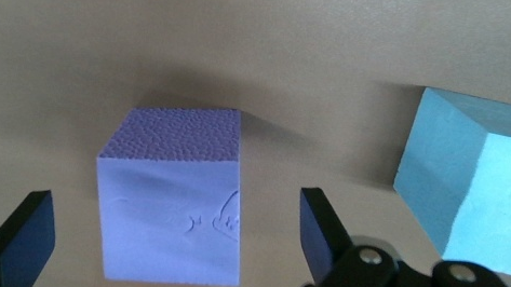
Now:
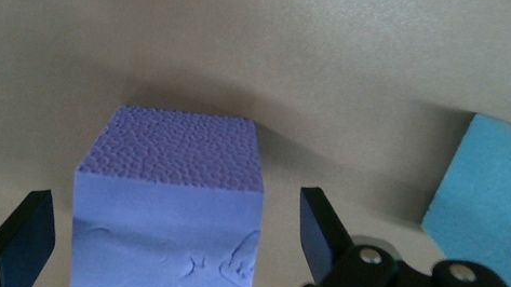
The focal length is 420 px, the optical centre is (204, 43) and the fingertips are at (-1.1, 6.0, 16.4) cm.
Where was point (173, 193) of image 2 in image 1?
[170, 168]
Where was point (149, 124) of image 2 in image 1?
[154, 120]
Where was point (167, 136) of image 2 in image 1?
[168, 128]
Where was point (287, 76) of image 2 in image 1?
[270, 66]
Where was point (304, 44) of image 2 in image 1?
[280, 41]
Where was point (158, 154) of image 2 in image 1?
[159, 141]
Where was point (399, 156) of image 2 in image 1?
[365, 129]
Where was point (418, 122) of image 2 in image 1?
[377, 99]
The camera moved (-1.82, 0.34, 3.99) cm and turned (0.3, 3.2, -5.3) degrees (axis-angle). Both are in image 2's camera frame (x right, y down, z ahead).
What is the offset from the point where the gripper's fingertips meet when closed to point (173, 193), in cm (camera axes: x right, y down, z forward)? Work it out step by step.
Match in image 1: (170, 168)
Lens distortion: small
Without the rotation = (170, 168) rotated by (-0.3, -3.2, 5.3) degrees = (135, 166)
Shift in x = 135 - 173 = -38 px
Pixels from centre = 135 - 204 = -69 px
Depth = (focal length * move right - pixels from centre * move ahead) / shift = (420 * (-1.82) - (-69) * 3.99) / (-38) = (-764.4 - (-275.31)) / (-38) = -489.09 / (-38) = 12.9 cm
Right of the camera = (x - centre x) * depth / focal length = (173 - 204) * 12.9 / 420 = -1.0 cm
Down from the camera = (y - centre y) * depth / focal length = (193 - 43) * 12.9 / 420 = 4.6 cm
From the fingertips = (right, down, depth) - fingertips = (-1.0, 4.6, 12.9) - (-1.1, 6.0, 16.4) = (0.1, -1.4, -3.5) cm
If I closed now, would that point be between the fingertips? maybe
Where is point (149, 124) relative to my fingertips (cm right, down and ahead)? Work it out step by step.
Match in image 1: (154, 120)
Lens distortion: small
Without the rotation = (154, 120) rotated by (-0.3, -3.2, 5.3) degrees = (123, 117)
Shift in x = 123 - 149 = -26 px
Pixels from centre = 123 - 204 = -81 px
Depth = (focal length * move right - pixels from centre * move ahead) / shift = (420 * (-1.82) - (-81) * 3.99) / (-26) = (-764.4 - (-323.19)) / (-26) = -441.21 / (-26) = 17.0 cm
Right of the camera = (x - centre x) * depth / focal length = (149 - 204) * 17.0 / 420 = -2.2 cm
Down from the camera = (y - centre y) * depth / focal length = (124 - 43) * 17.0 / 420 = 3.3 cm
From the fingertips = (right, down, depth) - fingertips = (-2.2, 3.3, 17.0) - (-1.1, 6.0, 16.4) = (-1.1, -2.7, 0.6) cm
If I closed now, would that point be between the fingertips? no
